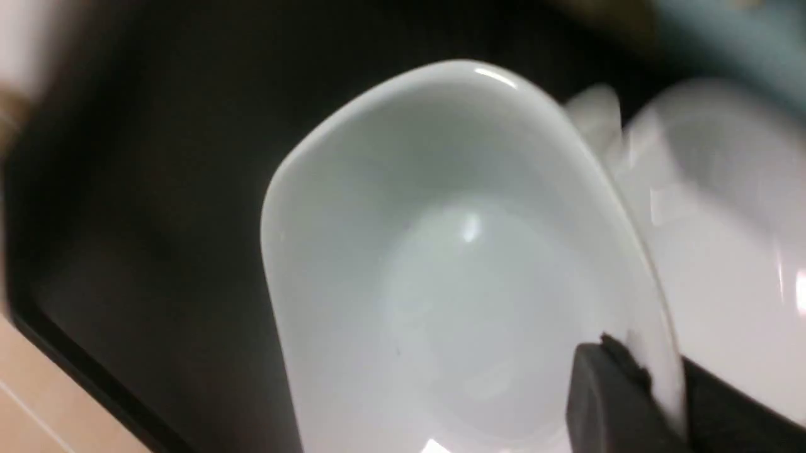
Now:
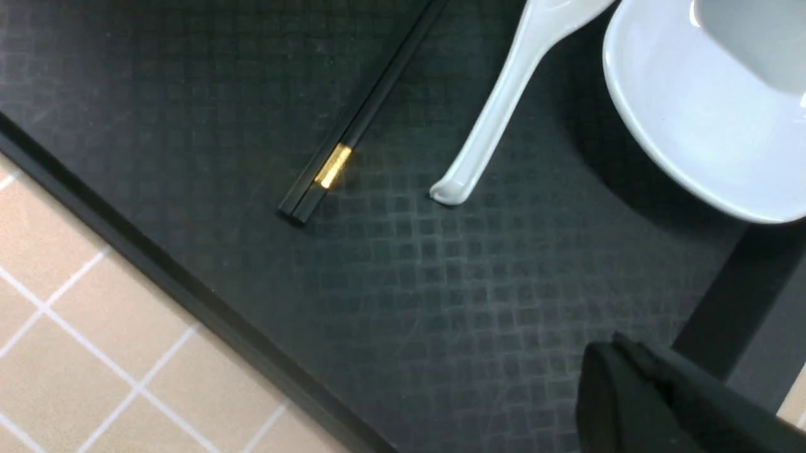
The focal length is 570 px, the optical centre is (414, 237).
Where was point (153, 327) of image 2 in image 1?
out of view
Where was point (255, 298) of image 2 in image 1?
out of view
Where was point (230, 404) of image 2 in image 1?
out of view
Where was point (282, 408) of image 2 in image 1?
out of view
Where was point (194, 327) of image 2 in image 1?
out of view
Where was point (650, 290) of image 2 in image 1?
out of view
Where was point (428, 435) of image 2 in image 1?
out of view
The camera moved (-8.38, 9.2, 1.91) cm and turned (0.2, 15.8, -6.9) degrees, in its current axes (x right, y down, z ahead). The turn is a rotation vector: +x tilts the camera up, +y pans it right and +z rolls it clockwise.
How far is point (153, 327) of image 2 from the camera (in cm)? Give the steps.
Match in image 1: out of view, so can't triangulate
Estimated depth ≈ 22.6 cm
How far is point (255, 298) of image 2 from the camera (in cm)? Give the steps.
Match in image 1: out of view, so can't triangulate
Estimated depth ≈ 23.5 cm
